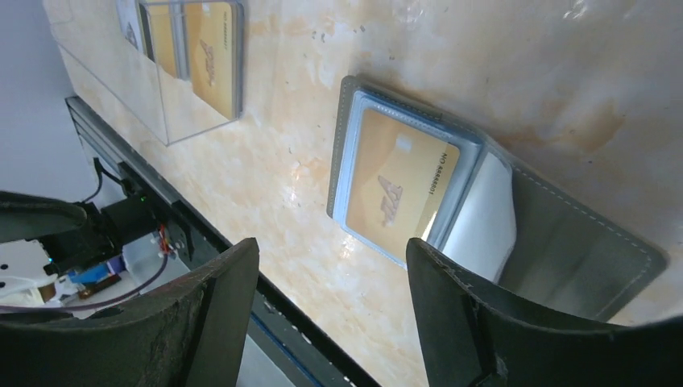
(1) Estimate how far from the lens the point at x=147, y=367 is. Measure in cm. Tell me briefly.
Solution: That's 6.2 centimetres.
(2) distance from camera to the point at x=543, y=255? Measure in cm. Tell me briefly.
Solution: 14.5 centimetres from the camera.
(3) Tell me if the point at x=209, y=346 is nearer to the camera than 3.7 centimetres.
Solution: No.
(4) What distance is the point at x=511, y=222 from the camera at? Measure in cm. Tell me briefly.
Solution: Maybe 14.5 centimetres.
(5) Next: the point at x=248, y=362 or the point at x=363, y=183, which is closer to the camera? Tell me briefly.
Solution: The point at x=363, y=183, I think.
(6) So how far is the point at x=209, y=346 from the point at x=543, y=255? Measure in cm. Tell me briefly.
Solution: Best guess: 13.1 centimetres.
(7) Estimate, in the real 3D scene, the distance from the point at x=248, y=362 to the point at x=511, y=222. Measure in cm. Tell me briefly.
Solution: 51.8 centimetres
